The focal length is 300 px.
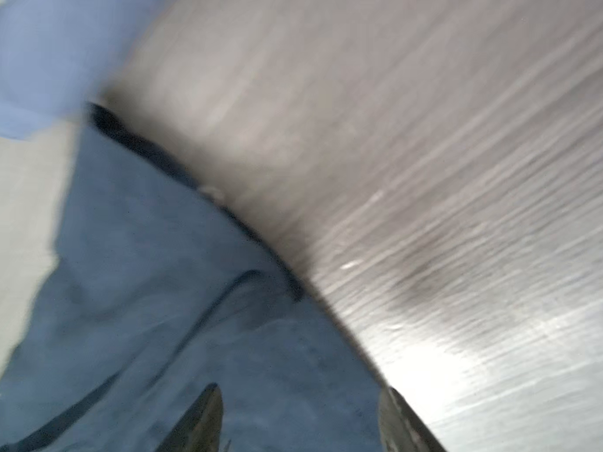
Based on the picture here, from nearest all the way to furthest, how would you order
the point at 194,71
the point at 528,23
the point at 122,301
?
the point at 528,23 < the point at 194,71 < the point at 122,301

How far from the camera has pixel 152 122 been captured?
15.1 cm

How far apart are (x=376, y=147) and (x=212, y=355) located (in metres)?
0.130

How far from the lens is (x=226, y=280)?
147 mm

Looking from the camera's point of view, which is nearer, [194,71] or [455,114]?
[455,114]

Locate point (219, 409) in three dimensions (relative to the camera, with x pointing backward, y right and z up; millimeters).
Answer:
(-96, -27, -57)

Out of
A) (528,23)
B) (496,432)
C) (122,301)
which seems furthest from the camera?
(122,301)

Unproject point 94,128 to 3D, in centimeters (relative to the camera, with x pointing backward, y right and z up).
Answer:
(-15.4, -10.7, 4.7)

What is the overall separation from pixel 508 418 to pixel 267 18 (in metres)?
0.174

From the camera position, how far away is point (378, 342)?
0.414 ft

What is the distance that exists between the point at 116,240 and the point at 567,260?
0.199 m

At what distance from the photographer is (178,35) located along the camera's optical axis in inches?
5.38

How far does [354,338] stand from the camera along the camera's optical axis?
0.130 metres

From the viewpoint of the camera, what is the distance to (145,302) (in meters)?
0.162

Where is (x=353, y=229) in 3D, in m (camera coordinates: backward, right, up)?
(-0.121, 0.021, -0.002)

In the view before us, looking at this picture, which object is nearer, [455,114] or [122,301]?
[455,114]

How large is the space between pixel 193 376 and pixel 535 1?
0.682 feet

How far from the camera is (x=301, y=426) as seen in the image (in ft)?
0.476

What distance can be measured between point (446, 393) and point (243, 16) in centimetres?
16.7

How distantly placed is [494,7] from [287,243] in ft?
0.348

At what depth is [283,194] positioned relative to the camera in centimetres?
13.1

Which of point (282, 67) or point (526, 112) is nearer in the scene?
point (526, 112)

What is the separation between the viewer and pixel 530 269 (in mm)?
99
